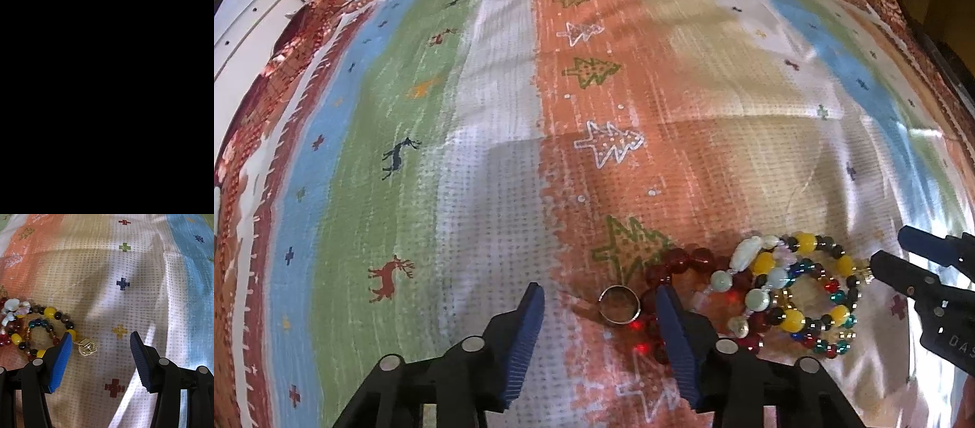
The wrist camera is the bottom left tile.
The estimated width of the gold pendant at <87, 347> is 2.0 centimetres.
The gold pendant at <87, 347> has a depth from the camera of 13.5 centimetres.
